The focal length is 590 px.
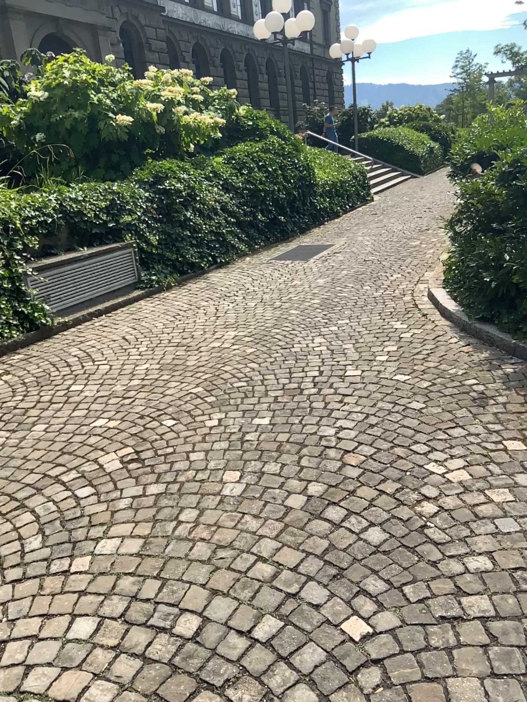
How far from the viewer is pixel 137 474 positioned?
2.87 metres

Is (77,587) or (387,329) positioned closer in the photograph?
(77,587)

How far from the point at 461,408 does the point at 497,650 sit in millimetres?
1649

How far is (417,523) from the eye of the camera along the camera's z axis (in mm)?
2285

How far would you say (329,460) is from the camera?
9.22 feet

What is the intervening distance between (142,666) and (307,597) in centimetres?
56

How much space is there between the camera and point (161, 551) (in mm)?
2283

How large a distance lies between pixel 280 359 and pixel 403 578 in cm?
241

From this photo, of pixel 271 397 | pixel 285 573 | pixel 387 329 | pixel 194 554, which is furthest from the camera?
pixel 387 329

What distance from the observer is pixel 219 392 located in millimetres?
3797

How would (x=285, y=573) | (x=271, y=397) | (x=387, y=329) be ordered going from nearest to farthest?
(x=285, y=573)
(x=271, y=397)
(x=387, y=329)

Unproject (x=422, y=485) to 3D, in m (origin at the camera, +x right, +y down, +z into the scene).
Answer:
(0.69, 0.62, 2.53)

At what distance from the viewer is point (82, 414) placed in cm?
367

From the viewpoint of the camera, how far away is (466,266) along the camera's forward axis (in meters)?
4.60

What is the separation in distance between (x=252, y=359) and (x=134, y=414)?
1.10 metres

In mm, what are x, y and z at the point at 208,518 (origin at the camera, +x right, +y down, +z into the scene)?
(-225, 735, 2459)

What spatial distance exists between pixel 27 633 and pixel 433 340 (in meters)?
3.29

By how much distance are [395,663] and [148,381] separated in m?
2.84

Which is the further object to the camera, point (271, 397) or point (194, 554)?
point (271, 397)

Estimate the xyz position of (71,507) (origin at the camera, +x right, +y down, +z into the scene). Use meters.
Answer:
(-0.86, 0.74, 2.63)

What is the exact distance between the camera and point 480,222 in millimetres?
4664

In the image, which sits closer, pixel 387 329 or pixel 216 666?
pixel 216 666

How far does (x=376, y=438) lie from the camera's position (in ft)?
9.77
